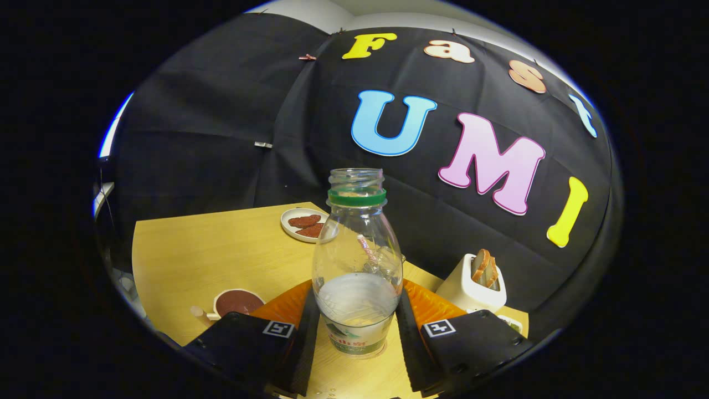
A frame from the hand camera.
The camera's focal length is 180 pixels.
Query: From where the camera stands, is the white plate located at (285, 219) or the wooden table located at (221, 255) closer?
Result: the wooden table
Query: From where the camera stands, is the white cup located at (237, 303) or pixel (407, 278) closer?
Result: the white cup located at (237, 303)
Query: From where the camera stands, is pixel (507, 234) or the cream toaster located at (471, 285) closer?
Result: the cream toaster located at (471, 285)
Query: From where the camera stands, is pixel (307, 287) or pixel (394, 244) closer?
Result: pixel (394, 244)
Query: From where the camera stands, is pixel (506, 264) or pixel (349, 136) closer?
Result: pixel (506, 264)
